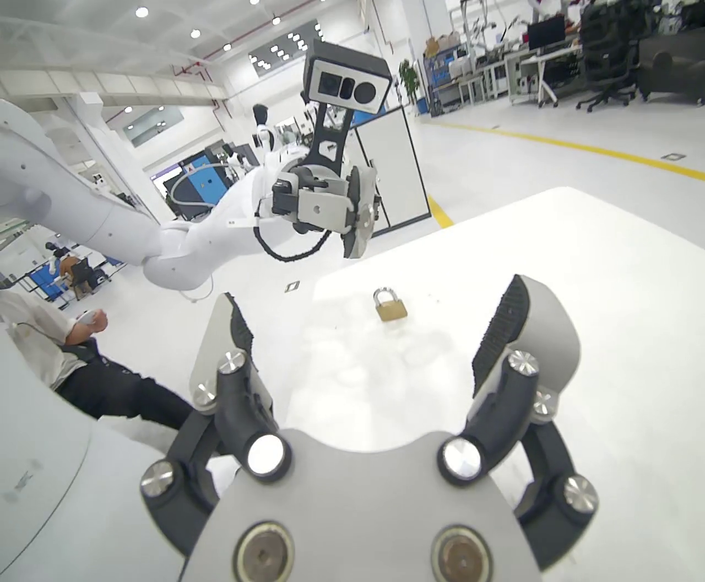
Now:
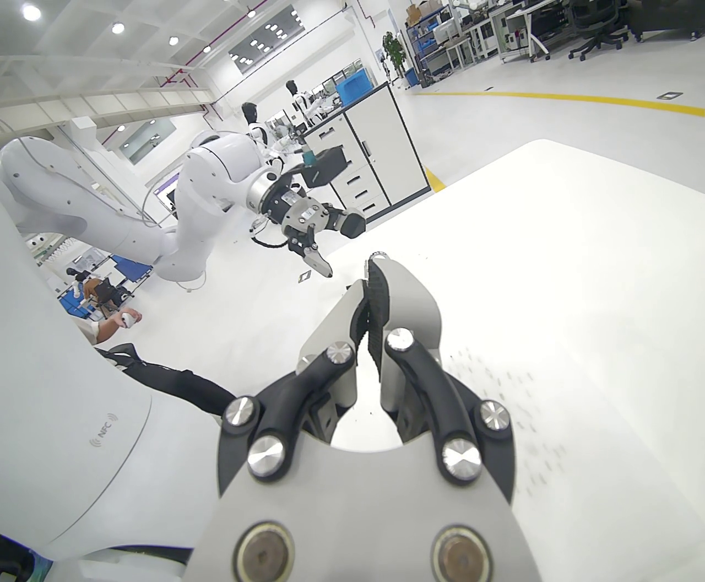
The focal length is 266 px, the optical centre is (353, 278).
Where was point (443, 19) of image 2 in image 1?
[459, 55]
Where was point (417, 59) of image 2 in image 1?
[429, 89]
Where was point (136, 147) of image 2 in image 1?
[140, 131]
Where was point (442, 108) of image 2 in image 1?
[449, 139]
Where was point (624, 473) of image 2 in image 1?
out of view
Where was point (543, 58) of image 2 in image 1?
[551, 105]
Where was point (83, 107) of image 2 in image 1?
[93, 83]
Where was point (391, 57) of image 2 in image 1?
[405, 83]
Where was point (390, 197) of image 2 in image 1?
[390, 218]
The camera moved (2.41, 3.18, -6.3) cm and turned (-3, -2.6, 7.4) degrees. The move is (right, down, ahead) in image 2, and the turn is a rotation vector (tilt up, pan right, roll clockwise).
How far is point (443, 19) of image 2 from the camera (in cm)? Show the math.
Match in image 1: (459, 55)
Lens distortion: too large to triangulate
Depth ≈ 479.1 cm
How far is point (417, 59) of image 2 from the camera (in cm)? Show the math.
Match in image 1: (429, 89)
Lens distortion: too large to triangulate
Depth ≈ 523.1 cm
